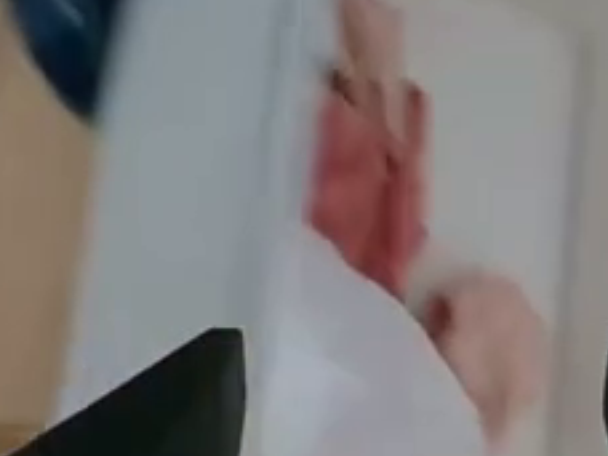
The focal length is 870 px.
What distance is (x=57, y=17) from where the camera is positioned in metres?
0.35

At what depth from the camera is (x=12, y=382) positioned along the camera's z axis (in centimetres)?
33.9

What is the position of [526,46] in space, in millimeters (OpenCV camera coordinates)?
(124, -100, 476)

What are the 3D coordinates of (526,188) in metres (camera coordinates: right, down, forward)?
(0.120, -0.021, 0.459)

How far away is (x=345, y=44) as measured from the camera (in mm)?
384

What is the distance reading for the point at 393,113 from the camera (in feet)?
1.30

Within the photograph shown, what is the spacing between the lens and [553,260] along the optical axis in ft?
1.50

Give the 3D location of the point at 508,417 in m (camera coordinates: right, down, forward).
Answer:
(0.105, 0.097, 0.436)

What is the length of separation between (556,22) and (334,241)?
20.5 centimetres

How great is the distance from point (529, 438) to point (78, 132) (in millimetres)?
271

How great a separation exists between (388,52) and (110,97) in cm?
13.7

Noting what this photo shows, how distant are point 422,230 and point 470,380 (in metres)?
0.07

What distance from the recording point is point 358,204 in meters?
0.38

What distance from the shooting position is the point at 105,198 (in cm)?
33.3

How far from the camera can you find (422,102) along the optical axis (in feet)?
1.37

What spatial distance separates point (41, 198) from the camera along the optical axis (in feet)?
1.16
